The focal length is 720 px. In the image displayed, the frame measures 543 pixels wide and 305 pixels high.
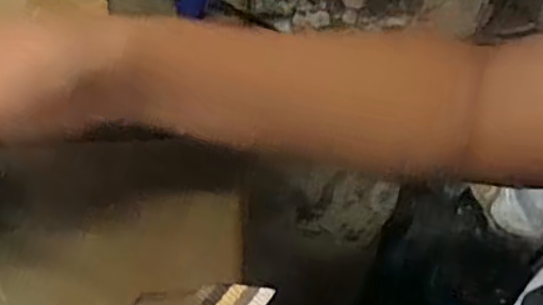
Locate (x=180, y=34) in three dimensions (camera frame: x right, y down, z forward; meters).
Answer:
(-0.040, -0.052, 0.311)

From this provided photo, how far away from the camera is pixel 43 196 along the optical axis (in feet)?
1.306

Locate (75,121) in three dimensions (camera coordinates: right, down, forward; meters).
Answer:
(-0.086, -0.013, 0.308)

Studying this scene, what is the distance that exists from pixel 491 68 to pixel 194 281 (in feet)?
0.614

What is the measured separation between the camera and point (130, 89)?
306 mm

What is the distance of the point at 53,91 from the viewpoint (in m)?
0.283

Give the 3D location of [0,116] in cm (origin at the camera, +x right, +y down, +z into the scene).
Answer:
(-10.8, -1.4, 27.9)

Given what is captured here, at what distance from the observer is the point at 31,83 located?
0.275m

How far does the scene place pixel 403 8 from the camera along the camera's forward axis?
60.8cm

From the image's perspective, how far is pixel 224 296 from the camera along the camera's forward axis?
14.51 inches

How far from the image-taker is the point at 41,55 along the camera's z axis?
0.888 ft

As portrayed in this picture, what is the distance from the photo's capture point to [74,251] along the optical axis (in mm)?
380

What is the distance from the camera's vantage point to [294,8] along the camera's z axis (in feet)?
2.021

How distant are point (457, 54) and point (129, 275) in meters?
0.206

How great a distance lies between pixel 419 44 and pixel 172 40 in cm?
13.5

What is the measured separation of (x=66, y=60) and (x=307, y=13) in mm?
361
